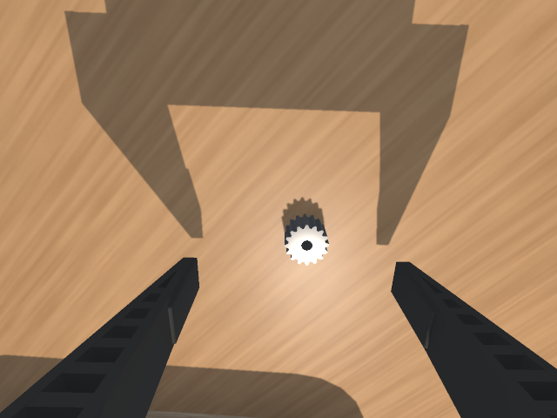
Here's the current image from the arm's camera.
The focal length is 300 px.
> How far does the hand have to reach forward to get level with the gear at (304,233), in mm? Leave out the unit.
9
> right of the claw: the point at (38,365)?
nope
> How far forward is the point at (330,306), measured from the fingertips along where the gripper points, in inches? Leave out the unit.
0.9
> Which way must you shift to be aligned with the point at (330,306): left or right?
right
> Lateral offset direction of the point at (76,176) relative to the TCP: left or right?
left
